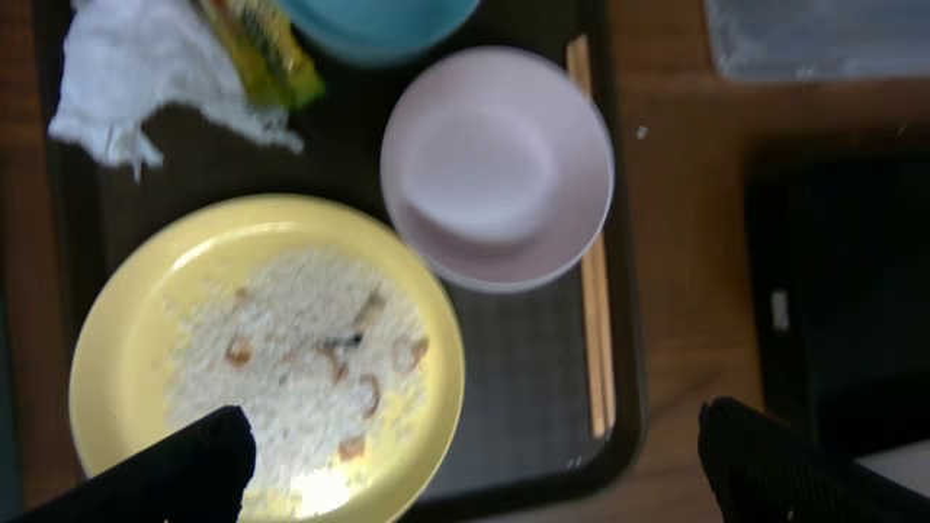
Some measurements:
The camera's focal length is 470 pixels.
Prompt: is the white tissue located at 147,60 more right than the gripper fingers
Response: No.

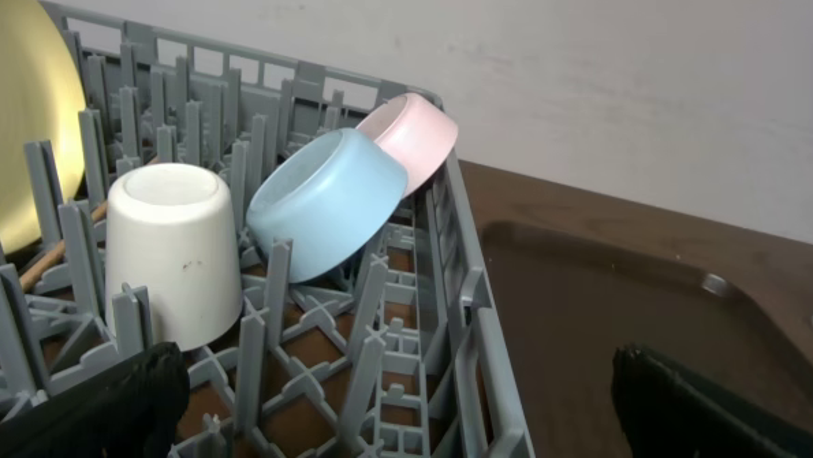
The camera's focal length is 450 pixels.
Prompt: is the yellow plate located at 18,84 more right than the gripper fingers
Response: No.

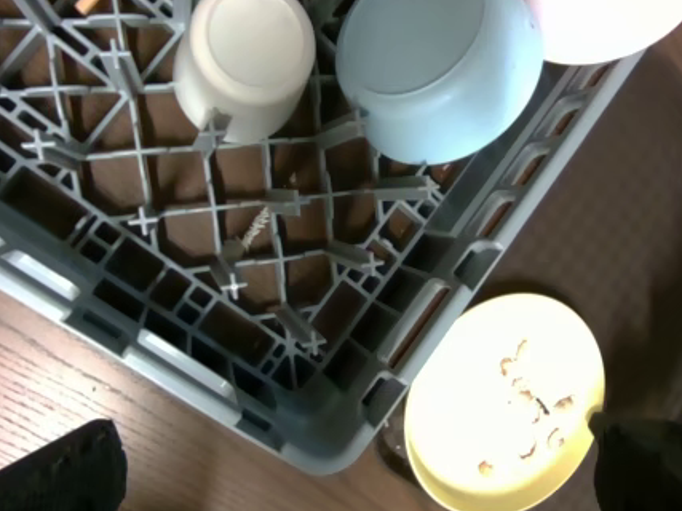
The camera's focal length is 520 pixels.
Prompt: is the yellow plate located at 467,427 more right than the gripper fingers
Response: Yes.

